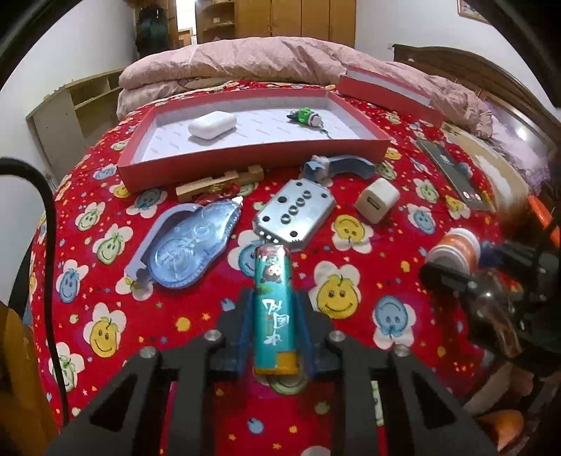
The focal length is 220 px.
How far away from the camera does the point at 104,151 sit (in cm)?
22.8

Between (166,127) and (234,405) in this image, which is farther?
(166,127)

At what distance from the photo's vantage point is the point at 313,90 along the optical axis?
27.9 cm

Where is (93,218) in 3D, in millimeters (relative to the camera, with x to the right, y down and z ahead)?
(-174, -21, 157)

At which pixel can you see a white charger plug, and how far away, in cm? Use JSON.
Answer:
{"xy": [377, 200], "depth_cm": 14.8}

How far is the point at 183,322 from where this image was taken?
115 mm

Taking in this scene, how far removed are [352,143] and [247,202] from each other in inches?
4.60

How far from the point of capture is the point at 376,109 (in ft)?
1.131

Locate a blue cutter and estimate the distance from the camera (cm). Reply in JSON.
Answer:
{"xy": [344, 168], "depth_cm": 19.4}

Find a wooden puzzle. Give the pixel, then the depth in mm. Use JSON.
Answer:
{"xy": [217, 182], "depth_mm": 167}

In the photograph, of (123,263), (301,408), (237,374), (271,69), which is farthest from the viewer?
(271,69)

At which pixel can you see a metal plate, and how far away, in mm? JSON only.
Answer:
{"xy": [294, 210], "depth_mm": 156}

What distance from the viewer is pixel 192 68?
0.538m

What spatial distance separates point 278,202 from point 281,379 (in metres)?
0.121

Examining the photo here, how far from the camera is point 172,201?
168mm

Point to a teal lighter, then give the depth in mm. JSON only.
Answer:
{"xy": [271, 276], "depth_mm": 114}

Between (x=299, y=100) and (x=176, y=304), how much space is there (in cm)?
32.8

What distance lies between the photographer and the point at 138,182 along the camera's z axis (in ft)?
0.540

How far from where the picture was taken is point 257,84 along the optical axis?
460mm

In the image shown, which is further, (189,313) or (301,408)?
(189,313)

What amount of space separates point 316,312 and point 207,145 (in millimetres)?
210

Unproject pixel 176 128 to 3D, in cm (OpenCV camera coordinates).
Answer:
(-13.2, -15.4, 25.0)

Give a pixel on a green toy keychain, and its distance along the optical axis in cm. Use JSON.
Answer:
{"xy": [305, 116], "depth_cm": 24.0}
